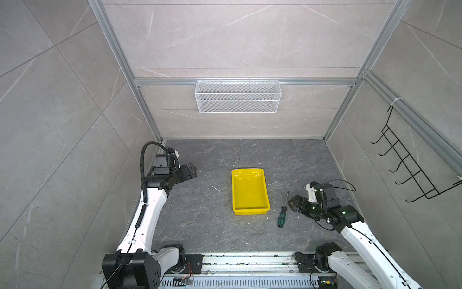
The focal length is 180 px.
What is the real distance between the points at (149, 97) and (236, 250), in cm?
94.3
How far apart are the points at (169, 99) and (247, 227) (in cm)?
83.4
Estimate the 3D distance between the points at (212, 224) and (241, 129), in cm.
64.2
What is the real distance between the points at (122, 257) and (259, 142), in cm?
98.1
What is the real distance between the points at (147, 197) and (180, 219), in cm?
42.8
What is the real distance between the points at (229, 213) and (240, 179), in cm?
21.6
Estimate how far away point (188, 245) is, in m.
0.801
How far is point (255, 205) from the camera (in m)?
0.915
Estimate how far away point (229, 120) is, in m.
1.161
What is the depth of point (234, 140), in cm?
122.8
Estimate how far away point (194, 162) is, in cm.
110.1
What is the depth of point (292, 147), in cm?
119.0
